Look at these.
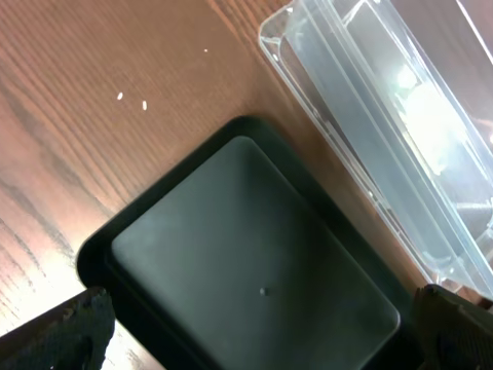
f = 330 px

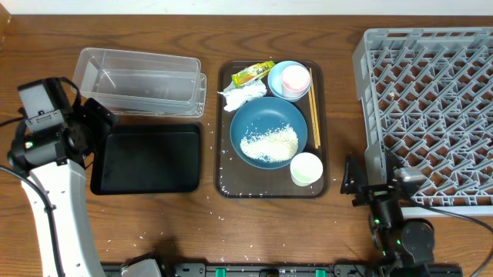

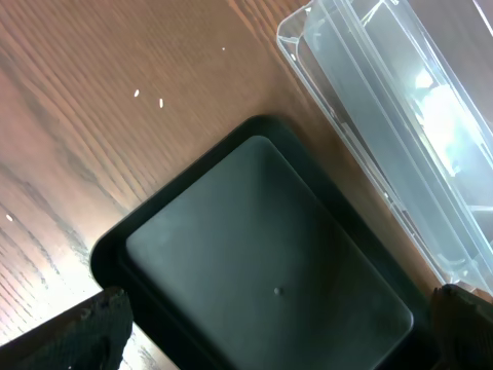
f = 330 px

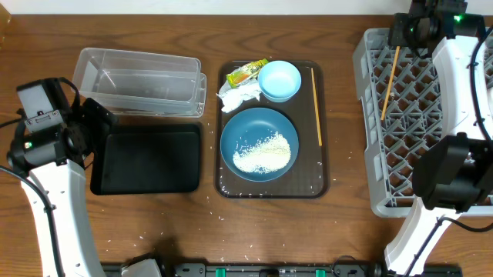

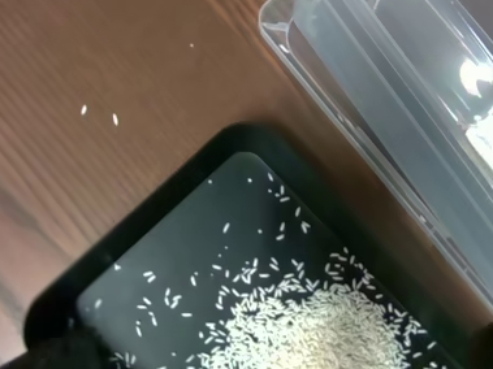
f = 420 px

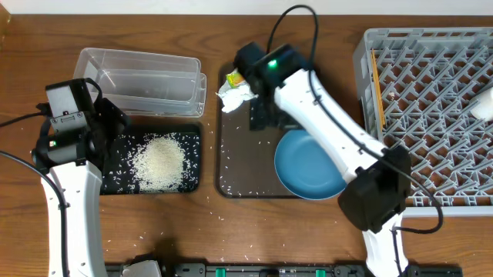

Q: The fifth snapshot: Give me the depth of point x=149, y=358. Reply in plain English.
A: It's roughly 27 centimetres from the lens.
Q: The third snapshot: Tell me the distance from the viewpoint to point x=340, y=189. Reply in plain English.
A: I'd estimate 32 centimetres.
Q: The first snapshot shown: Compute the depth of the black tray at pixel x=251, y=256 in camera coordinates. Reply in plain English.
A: Estimated at 30 centimetres.
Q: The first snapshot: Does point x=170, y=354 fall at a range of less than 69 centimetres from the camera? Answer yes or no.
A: yes
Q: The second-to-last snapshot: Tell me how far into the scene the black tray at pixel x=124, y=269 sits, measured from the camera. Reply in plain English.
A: Roughly 28 centimetres from the viewpoint.
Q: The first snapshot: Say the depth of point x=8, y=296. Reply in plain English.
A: 28 centimetres, roughly.
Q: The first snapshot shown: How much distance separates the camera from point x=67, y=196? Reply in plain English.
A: Looks like 29 centimetres.
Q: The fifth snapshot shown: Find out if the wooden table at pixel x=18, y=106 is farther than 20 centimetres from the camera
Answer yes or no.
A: yes
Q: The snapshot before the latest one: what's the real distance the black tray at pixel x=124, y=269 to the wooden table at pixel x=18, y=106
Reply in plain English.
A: roughly 13 centimetres
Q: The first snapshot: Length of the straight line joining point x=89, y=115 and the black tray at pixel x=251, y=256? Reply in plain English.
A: Estimated: 19 centimetres.
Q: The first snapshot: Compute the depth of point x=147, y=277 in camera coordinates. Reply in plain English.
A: About 29 centimetres from the camera.
